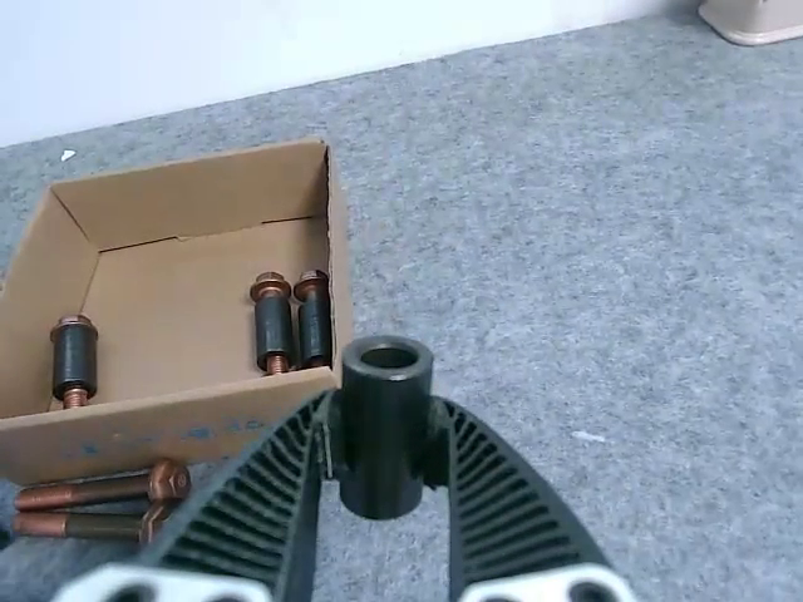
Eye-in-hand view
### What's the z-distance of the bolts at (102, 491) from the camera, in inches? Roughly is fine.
9 inches

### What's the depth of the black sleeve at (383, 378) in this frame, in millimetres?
100 millimetres

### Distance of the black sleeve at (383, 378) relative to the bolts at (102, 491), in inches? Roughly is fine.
8 inches

